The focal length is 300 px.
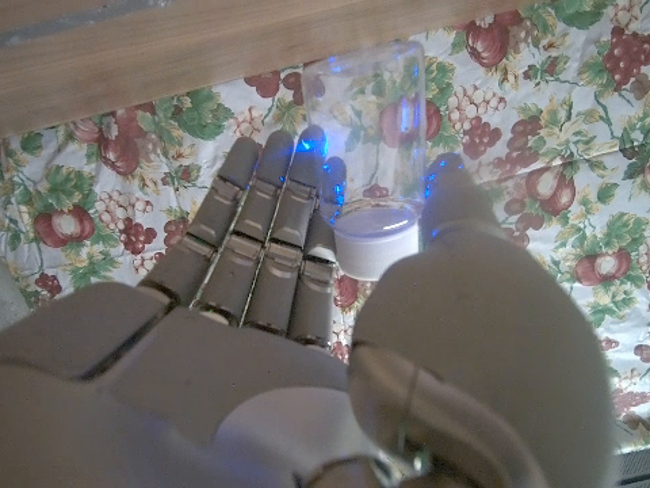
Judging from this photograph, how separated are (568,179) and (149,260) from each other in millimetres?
706

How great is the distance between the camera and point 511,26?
471 millimetres

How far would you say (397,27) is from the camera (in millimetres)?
402

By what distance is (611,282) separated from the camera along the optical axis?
56.9 cm

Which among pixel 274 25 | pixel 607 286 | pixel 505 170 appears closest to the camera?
pixel 274 25

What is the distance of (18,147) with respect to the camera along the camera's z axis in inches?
17.50

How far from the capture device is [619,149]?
1.710 ft

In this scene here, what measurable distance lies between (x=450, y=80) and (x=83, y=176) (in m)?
0.59

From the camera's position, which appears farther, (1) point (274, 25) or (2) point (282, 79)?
(2) point (282, 79)

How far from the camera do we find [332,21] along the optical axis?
1.053 ft

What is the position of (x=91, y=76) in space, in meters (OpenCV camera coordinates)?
(-0.233, -0.154, 0.293)

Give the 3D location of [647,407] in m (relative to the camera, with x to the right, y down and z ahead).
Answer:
(0.646, 0.304, 0.643)

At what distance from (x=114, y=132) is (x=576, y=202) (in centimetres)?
74.6

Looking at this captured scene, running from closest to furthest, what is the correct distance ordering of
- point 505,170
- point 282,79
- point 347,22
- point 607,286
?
point 347,22
point 282,79
point 505,170
point 607,286

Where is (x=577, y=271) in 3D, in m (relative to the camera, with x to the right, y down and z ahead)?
(0.441, 0.046, 0.560)

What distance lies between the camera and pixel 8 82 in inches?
10.09

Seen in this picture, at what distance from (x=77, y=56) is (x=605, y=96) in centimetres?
69.2

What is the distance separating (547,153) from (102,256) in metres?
0.75

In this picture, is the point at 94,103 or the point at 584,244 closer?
the point at 94,103

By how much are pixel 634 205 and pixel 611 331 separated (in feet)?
0.71

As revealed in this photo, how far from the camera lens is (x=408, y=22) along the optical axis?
1.286ft

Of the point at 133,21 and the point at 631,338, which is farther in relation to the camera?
the point at 631,338

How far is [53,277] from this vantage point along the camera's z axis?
491 millimetres
